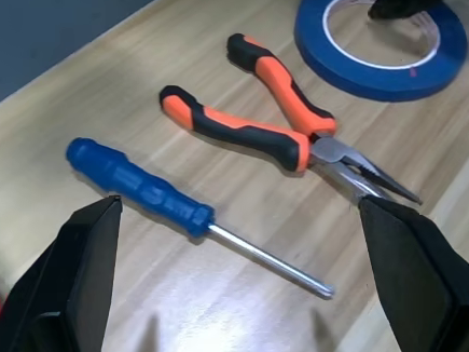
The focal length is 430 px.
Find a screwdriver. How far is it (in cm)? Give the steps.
Position in the image: (106, 165)
Endpoints: (191, 236), (209, 206)
Apparent span = √((209 - 191)² + (236 - 206)²) = 35 px
Real span ≈ 1.8 cm
Depth = focal length · real span / apparent span = 430 · 1.8 / 35 = 22.1 cm
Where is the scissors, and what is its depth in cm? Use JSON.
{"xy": [309, 144], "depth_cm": 24.2}
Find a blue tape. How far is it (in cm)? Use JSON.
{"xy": [413, 81], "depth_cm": 27.2}
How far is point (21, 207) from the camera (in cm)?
23.2
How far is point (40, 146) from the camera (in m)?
0.25
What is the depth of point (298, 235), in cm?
22.6
